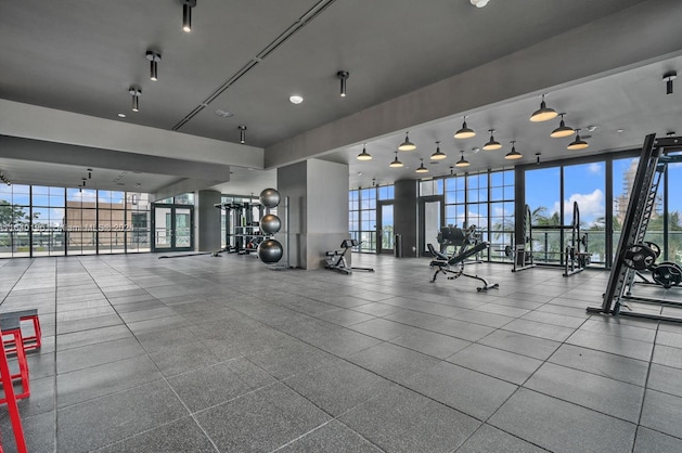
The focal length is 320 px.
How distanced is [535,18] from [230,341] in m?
4.72

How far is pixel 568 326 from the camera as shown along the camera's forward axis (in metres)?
3.68

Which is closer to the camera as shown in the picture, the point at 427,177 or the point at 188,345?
the point at 188,345

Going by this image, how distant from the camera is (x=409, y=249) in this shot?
13066mm

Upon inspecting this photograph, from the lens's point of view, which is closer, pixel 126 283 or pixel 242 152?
pixel 126 283

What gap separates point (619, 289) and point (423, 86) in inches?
159

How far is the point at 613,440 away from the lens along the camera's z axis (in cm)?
170

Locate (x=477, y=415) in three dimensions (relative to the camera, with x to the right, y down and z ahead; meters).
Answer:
(0.83, 1.15, 1.93)

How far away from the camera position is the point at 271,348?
3013 millimetres

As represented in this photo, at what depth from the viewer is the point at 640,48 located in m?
3.29

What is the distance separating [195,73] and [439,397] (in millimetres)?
5118

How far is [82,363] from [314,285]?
395cm

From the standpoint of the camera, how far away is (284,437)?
68.5 inches

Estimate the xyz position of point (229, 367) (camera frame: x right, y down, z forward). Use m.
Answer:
(-0.91, 1.15, 2.60)

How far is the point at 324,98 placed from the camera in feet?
18.7

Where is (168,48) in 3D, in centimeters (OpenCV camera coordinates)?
(-218, -225, 406)

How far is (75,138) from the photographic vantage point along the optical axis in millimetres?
6374

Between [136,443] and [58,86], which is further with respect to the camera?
[58,86]

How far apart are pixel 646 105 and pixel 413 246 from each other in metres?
8.36

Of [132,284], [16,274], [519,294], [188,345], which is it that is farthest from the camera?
[16,274]

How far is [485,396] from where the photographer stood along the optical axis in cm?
215

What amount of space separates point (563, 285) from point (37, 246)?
18934 millimetres

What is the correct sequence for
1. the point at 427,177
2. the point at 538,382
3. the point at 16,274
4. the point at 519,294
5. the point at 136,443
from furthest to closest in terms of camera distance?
the point at 427,177 > the point at 16,274 > the point at 519,294 > the point at 538,382 > the point at 136,443
